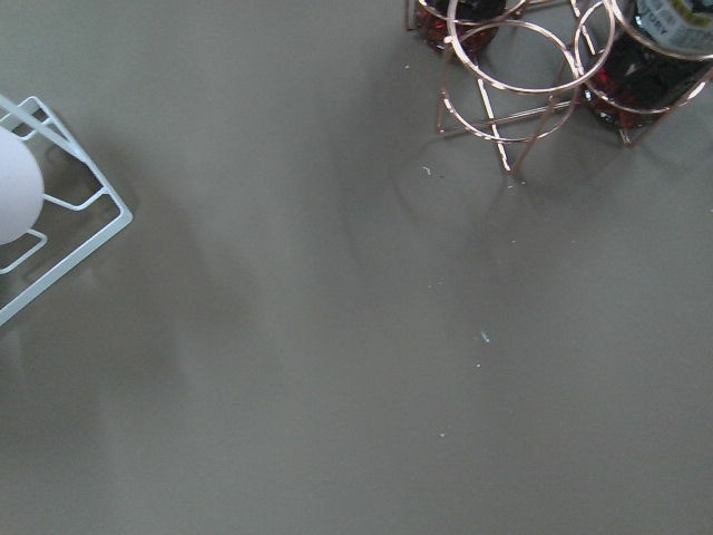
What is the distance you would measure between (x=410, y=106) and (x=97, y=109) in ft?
0.817

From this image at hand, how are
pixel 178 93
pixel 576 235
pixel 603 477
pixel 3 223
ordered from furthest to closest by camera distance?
pixel 178 93 → pixel 576 235 → pixel 603 477 → pixel 3 223

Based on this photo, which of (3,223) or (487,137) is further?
(487,137)

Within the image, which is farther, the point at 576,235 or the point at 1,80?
the point at 1,80

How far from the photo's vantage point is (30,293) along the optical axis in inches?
15.01

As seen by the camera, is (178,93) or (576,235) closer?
(576,235)

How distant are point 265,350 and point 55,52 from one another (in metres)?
0.307

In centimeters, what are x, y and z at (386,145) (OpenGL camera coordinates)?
(2.2, 9.4, -39.1)

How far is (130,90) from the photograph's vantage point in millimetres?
415

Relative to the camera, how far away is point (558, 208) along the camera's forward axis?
37.3cm

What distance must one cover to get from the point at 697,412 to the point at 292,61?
15.15 inches

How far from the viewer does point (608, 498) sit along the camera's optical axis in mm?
334

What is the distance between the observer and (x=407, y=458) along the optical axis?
13.64 inches

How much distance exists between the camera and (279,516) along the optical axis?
34.5 cm

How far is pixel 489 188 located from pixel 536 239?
0.049 metres

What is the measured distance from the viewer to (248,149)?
39.8cm

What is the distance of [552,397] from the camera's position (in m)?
0.348

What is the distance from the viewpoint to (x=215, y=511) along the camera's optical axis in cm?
34.8

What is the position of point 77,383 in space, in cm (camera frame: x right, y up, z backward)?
(-20.1, -8.1, -37.1)

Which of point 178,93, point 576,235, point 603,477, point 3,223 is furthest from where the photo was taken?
point 178,93

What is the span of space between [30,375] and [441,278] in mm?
305

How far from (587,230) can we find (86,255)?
0.368m

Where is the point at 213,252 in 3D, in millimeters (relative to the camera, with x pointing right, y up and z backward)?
(-106, 13, -384)
